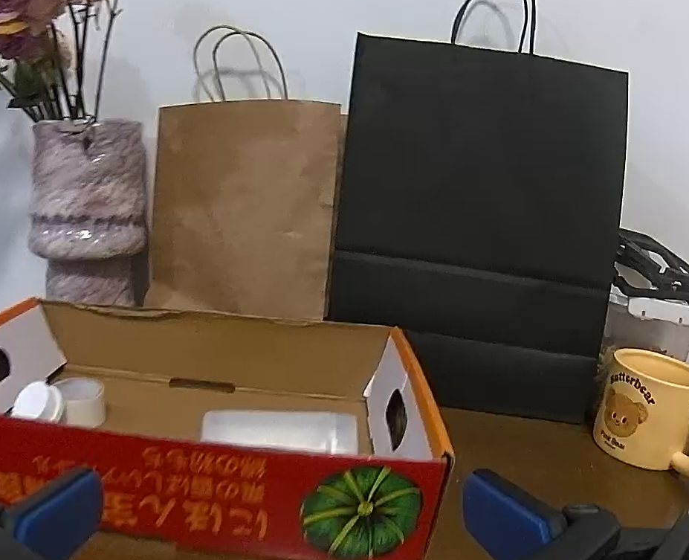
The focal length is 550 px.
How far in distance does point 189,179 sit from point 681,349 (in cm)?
52.8

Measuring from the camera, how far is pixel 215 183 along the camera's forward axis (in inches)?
21.67

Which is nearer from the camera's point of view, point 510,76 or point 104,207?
point 510,76

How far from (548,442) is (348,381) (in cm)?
18.2

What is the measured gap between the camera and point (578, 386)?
0.470 m

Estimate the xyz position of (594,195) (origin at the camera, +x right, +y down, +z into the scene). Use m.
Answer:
(0.220, -0.077, 0.446)

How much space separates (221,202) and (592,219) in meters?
0.357

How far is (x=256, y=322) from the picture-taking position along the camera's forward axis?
0.462 metres

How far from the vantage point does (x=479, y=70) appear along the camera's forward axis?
454mm

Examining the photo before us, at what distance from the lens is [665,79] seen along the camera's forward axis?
517 millimetres

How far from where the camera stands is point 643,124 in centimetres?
53.3

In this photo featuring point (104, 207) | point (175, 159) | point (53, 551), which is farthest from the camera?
point (175, 159)

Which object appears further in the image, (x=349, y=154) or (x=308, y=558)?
(x=349, y=154)

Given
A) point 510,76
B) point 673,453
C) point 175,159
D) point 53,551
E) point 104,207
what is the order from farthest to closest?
point 175,159 → point 104,207 → point 510,76 → point 673,453 → point 53,551

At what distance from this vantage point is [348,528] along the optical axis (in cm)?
25.3

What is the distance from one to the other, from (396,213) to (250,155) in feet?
0.538

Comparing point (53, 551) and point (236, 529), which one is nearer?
point (53, 551)

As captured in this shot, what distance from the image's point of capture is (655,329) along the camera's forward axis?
0.461 metres

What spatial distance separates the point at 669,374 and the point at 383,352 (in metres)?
0.273

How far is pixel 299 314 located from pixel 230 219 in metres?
0.118

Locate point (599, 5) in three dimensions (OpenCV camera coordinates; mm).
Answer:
(288, -310, 514)

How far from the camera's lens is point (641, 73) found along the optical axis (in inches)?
20.53

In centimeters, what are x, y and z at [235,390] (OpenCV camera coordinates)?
(-9.5, 9.6, 47.1)
